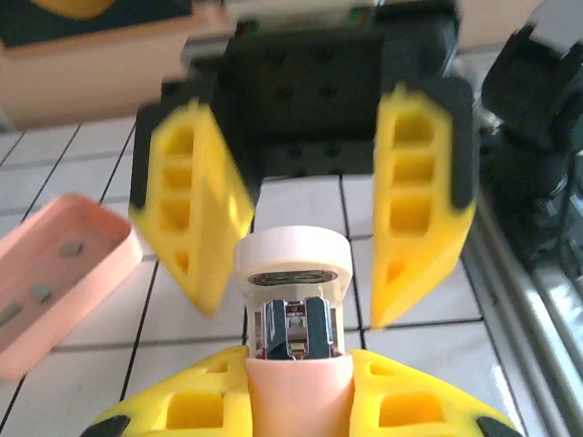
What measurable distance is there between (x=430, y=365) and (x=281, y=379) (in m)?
0.273

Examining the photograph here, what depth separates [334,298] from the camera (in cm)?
8.8

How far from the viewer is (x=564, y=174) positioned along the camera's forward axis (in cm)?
36.6

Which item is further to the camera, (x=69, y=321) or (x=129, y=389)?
(x=69, y=321)

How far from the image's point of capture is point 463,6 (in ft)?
1.920

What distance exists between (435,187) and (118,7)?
631 mm

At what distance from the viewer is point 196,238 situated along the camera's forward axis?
4.61 inches

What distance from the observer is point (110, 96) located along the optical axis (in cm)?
67.1

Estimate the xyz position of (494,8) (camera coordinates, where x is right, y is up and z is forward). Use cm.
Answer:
(29.6, 30.5, 58.8)

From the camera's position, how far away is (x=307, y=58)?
0.440 feet

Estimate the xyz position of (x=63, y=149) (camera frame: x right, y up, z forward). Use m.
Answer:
(-0.346, 0.105, 0.597)

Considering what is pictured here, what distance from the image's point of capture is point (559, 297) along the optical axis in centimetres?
32.9

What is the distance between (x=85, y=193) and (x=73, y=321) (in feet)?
0.680

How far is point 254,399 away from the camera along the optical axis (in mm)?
70

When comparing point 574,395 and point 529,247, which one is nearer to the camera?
point 574,395

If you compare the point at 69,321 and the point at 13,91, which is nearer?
the point at 69,321

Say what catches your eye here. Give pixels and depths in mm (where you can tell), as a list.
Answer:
- stapler (293, 272): 82 mm
- pink tray (63, 287)

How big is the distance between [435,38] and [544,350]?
0.282 meters
